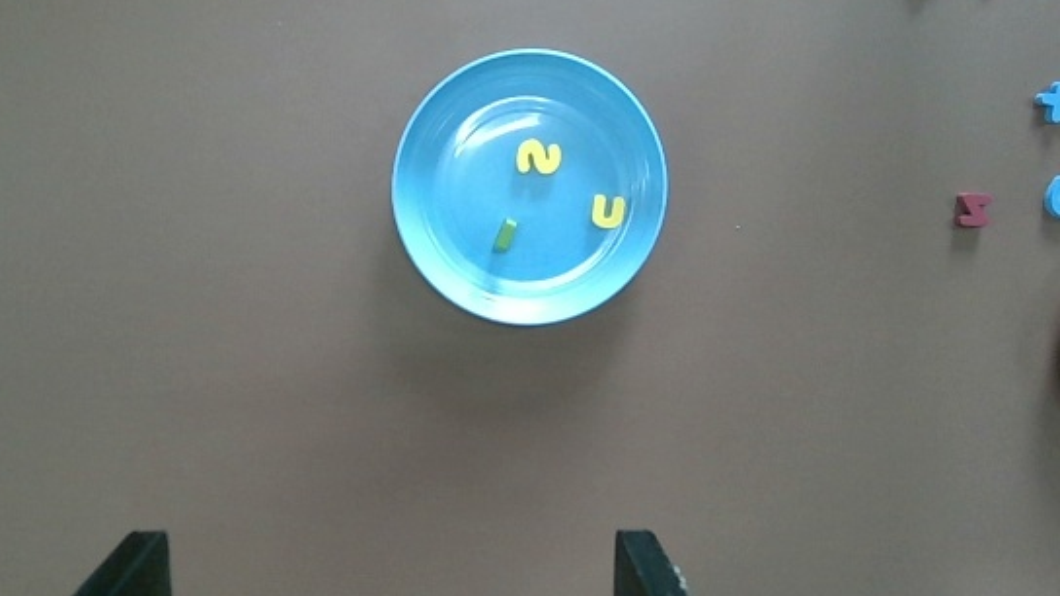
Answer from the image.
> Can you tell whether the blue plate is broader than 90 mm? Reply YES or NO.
YES
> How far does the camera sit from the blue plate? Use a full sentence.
The depth of the blue plate is 559 mm.
